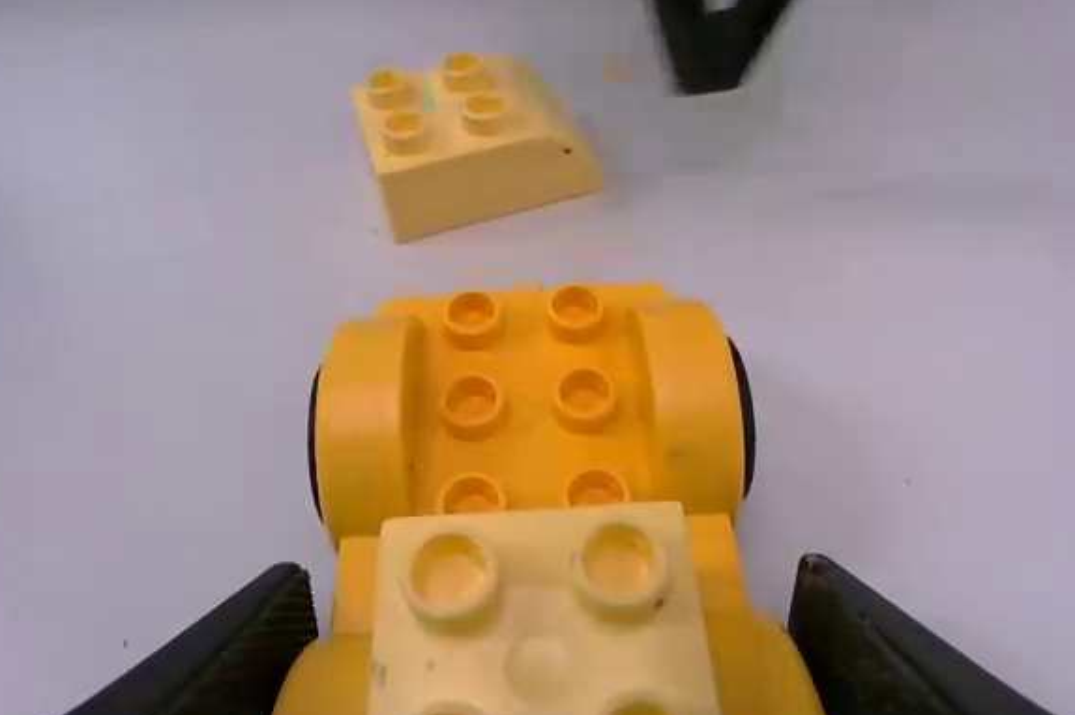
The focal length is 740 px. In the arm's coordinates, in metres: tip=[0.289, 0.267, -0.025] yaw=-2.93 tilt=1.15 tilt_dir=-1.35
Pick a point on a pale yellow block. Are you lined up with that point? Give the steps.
Pale yellow block: at (540, 669)
Spot straight below the gripper: (550, 599)
Error right in the picture ~ -0.001 m
Error up in the picture ~ -0.015 m
Picture right, in the arm's axes = (cos(yaw), sin(yaw)) = (cos(-2.93), sin(-2.93)) = (-0.978, -0.210)
Picture up, in the arm's axes = (-sin(yaw), cos(yaw)) = (0.210, -0.978)
Move = error right * picture right + error up * picture up = -0.001 * (-0.978, -0.210) + (-0.015) * (0.210, -0.978) = (-0.002, 0.015) m
Goal = tip + move = (0.289, 0.267) + (-0.002, 0.015) = (0.287, 0.282) m
Length of the move = sqrt((-0.002)**2 + 0.015**2) = 0.015 m
Lined up (within 0.02 m)? 0.015 < 0.02, so yes
